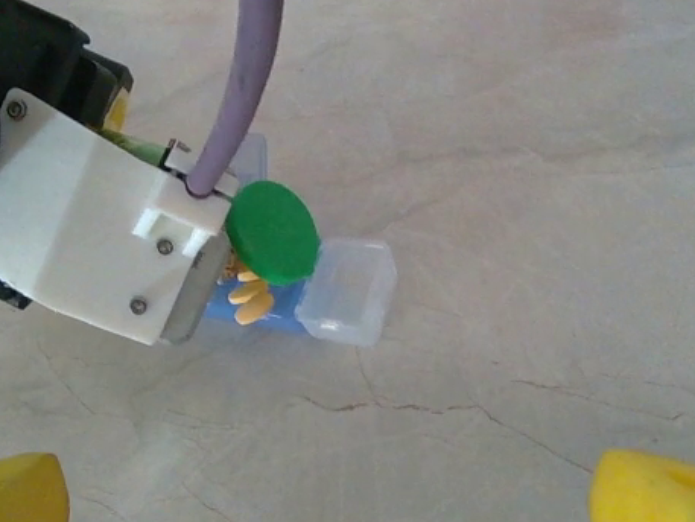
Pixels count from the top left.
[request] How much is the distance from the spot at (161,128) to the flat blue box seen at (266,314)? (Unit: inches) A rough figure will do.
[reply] about 7 inches
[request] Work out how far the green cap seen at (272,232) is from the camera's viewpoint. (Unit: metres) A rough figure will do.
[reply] about 0.21 metres
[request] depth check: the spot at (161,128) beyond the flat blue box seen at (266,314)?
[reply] yes
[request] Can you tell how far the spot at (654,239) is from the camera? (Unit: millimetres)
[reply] about 227 millimetres
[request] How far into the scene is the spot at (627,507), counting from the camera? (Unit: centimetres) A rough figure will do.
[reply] about 9 centimetres
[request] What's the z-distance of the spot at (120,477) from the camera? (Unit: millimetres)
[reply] about 227 millimetres
